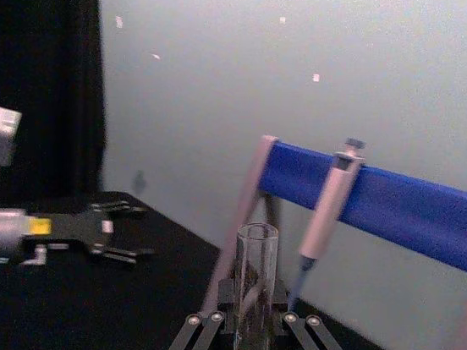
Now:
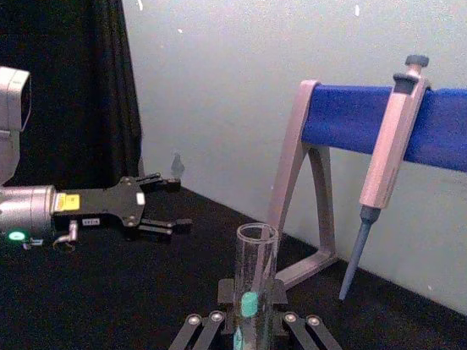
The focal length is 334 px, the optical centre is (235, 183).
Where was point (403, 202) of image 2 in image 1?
[340, 246]
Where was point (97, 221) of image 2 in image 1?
[64, 245]
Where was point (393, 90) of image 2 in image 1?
[334, 166]
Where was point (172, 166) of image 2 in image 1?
[134, 180]
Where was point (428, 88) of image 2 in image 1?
[363, 165]
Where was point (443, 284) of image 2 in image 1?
[365, 319]
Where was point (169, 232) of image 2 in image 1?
[133, 260]
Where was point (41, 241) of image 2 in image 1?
[4, 259]
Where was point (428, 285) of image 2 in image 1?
[354, 318]
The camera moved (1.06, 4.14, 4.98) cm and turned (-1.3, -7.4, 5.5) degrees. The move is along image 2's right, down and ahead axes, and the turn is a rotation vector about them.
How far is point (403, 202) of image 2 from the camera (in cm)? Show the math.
In image 1: (340, 246)
Lens distortion: small
With the camera's turn undone = (340, 246) rotated by (1.3, 7.4, -5.5) degrees = (395, 228)
Shift in y = 228 - 202 = 26 px
Pixels from centre = 228 - 183 = 45 px
Depth = (focal length * move down - pixels from centre * move ahead) / shift = (334 * 4.14 - 45 * 4.98) / 26 = (1382.76 - 224.1) / 26 = 1158.66 / 26 = 44.6 cm
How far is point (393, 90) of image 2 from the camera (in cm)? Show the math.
In image 1: (334, 166)
Lens distortion: small
With the camera's turn undone = (334, 166) rotated by (1.3, 7.4, -5.5) degrees = (381, 145)
Shift in y = 145 - 90 = 55 px
Pixels from centre = 145 - 183 = -38 px
Depth = (focal length * move down - pixels from centre * move ahead) / shift = (334 * 4.14 - (-38) * 4.98) / 55 = (1382.76 - (-189.24)) / 55 = 1572 / 55 = 28.6 cm
